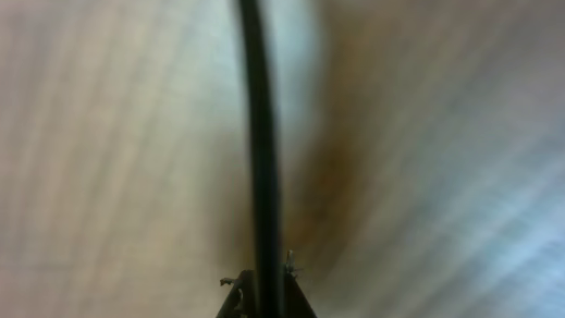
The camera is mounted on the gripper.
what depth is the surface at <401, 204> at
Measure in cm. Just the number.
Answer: 9.1
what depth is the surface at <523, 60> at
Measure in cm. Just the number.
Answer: 7.7
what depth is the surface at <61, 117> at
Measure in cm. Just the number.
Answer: 10.2
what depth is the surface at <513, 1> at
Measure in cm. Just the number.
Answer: 7.4
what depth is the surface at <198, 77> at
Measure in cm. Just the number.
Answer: 9.1
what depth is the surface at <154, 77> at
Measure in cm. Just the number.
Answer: 9.3
